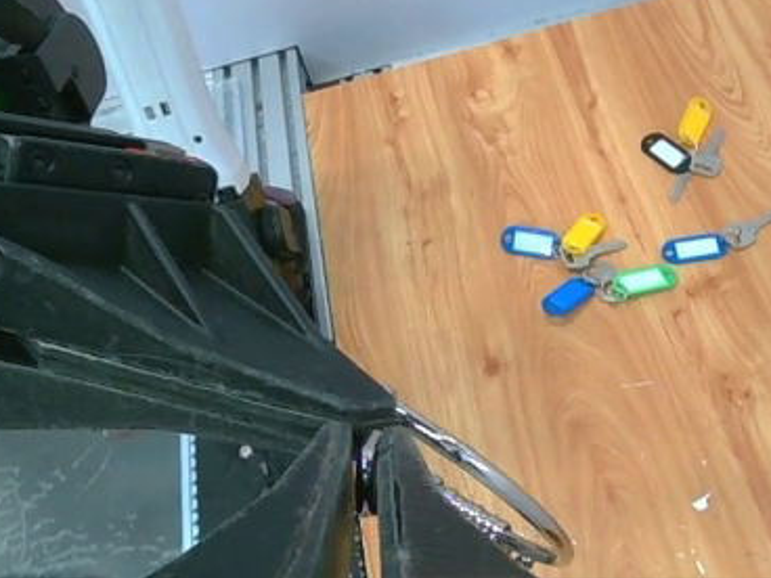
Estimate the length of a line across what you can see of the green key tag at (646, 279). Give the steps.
Physical size ≈ 5.6 cm
Edge pixels: (602, 291), (675, 272)
Size in the image = sqrt((675 - 602)^2 + (291 - 272)^2) = 75 px
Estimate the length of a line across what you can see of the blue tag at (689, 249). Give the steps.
Physical size ≈ 5.0 cm
Edge pixels: (662, 253), (729, 244)
Size in the image = sqrt((729 - 662)^2 + (253 - 244)^2) = 68 px
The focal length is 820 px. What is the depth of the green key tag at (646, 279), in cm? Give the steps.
Distance from the camera = focal length * physical size / size in the image = 820 * 5.6 / 75 = 61.2 cm
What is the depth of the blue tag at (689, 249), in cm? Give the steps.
Distance from the camera = focal length * physical size / size in the image = 820 * 5.0 / 68 = 60.3 cm
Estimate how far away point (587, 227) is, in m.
0.65
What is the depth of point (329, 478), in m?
0.12
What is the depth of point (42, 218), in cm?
16.7
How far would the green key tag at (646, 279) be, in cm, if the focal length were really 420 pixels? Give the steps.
Distance from the camera = focal length * physical size / size in the image = 420 * 5.6 / 75 = 31.4 cm
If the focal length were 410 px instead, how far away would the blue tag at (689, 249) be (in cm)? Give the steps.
Distance from the camera = focal length * physical size / size in the image = 410 * 5.0 / 68 = 30.1 cm
